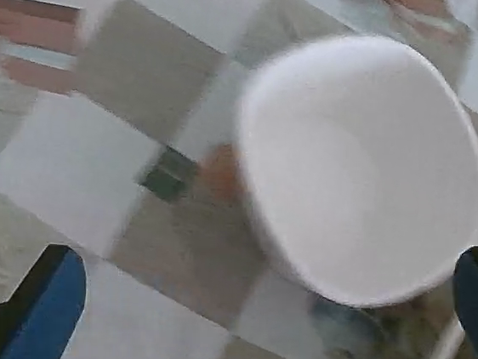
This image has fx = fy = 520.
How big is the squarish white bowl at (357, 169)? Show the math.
Physical size ≈ 11.3 cm
Edges: (313, 40), (410, 300)
Size in pixels = sqrt((410 - 313)^2 + (300 - 40)^2) = 278 px
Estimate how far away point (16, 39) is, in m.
0.240
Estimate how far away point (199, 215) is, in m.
0.237
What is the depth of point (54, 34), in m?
0.248
